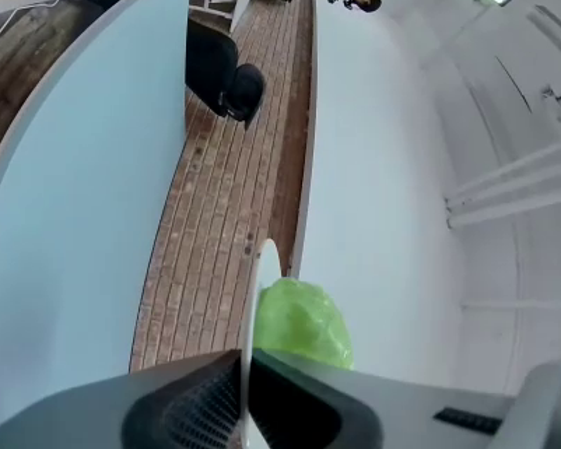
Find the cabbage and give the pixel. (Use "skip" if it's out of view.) column 304, row 323
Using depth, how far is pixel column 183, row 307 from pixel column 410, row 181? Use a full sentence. The Euclidean distance from pixel column 183, row 307 to pixel column 410, row 181 measures 1.655 metres.
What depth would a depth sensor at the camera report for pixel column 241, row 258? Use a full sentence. The scene depth at pixel column 241, row 258 is 0.975 metres.
